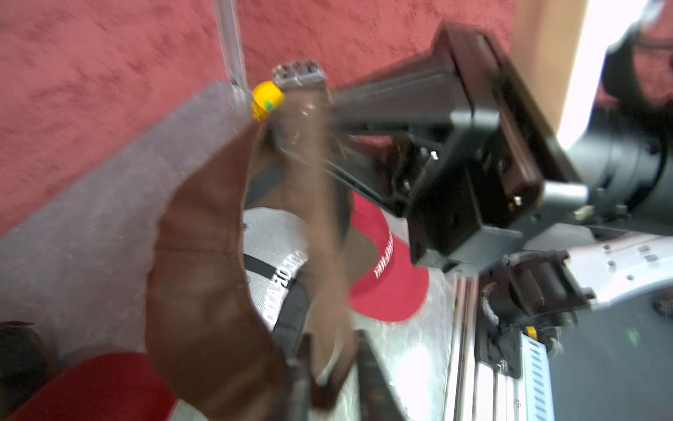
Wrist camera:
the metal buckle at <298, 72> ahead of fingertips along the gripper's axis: 0.043 metres
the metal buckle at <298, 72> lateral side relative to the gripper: Left
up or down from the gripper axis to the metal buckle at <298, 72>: Up
